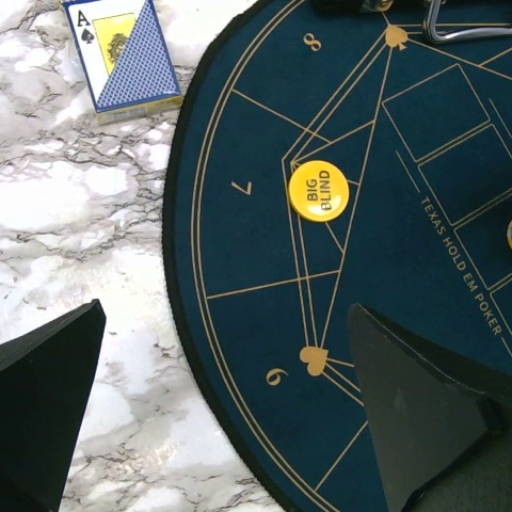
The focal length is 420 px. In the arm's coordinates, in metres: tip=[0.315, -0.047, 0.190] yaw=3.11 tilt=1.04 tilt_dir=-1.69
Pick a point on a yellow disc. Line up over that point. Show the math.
Yellow disc: at (319, 187)
Spot straight below the gripper: (198, 321)
Offset right in the image ≈ 0.094 m
Offset up in the image ≈ 0.107 m
Image right, in the arm's axes = (cos(yaw), sin(yaw)) = (cos(3.11), sin(3.11)) = (-1.000, 0.032)
Image up, in the arm's axes = (-sin(yaw), cos(yaw)) = (-0.032, -1.000)
Move = offset right * image right + offset up * image up = 0.094 * (-1.000, 0.032) + 0.107 * (-0.032, -1.000) = (-0.097, -0.104) m
Goal = tip + move = (0.315, -0.047) + (-0.097, -0.104) = (0.218, -0.151) m
Distance to move = sqrt((-0.097)^2 + (-0.104)^2) = 0.142 m
Lined up before moving (within 0.02 m)? 0.142 >= 0.02, so no
